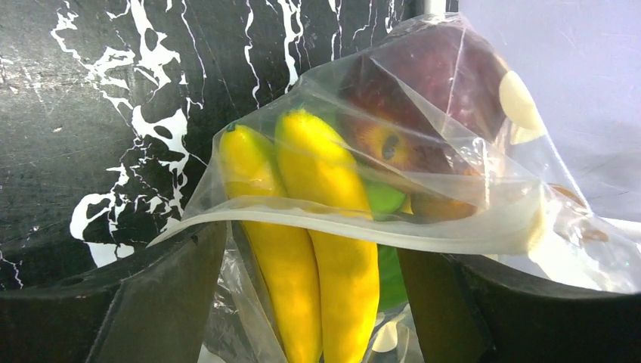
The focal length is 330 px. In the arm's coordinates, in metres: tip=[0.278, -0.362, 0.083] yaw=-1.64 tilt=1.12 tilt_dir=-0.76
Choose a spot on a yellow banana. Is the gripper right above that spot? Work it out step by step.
Yellow banana: pixel (281, 242)
Where the gripper would land: (217, 207)
Gap right in the picture ≈ -0.016 m (measured in the arm's xy plane; from this camera angle, the point appears right of the landing spot)
Gap up in the picture ≈ -0.006 m
Picture right, in the arm's axes = (cos(yaw), sin(yaw)) = (cos(-1.64), sin(-1.64)) = (-0.069, -0.998)
Picture up, in the arm's axes = (-sin(yaw), cos(yaw)) = (0.998, -0.069)
Move = gap right * picture right + gap up * picture up = -0.016 * (-0.069, -0.998) + (-0.006) * (0.998, -0.069) = (-0.005, 0.016) m
Goal = tip + move = (0.278, -0.362) + (-0.005, 0.016) = (0.273, -0.346) m
Distance to move = sqrt((-0.005)^2 + 0.016^2) = 0.017 m
Lined up (within 0.02 m)? 0.017 < 0.02, so yes
